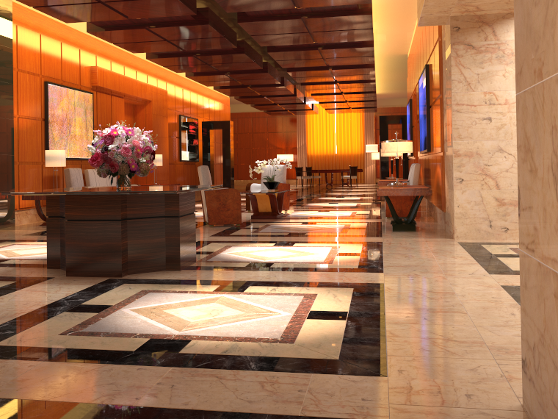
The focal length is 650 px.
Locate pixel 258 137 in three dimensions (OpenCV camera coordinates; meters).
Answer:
(-1.04, -3.69, 33.31)

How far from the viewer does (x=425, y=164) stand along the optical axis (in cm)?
1222

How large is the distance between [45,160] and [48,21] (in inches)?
118

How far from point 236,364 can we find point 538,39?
6.36 ft

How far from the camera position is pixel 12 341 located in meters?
3.56

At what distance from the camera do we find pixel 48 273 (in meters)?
5.83

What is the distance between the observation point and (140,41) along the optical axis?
11.7 meters

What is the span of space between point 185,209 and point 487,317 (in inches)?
118

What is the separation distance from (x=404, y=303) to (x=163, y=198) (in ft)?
8.11

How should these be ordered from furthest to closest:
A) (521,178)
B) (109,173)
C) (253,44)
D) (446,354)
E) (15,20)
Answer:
(253,44)
(15,20)
(109,173)
(446,354)
(521,178)

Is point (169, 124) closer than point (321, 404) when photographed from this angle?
No

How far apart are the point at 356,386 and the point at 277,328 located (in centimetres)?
103

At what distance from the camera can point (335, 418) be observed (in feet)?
8.12

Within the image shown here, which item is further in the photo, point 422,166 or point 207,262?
point 422,166

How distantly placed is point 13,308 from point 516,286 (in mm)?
3640

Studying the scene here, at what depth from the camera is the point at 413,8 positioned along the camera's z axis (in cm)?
1347

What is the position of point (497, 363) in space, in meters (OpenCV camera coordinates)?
(1.01, 0.71, 3.14)

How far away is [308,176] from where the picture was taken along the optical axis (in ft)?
96.1

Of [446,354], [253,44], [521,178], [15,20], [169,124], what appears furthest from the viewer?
[169,124]

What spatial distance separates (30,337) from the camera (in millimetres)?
3653

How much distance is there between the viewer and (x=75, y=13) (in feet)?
31.0

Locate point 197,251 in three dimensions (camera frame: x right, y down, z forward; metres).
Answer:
(-0.91, 0.47, 7.24)

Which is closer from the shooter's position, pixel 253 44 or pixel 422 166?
pixel 422 166
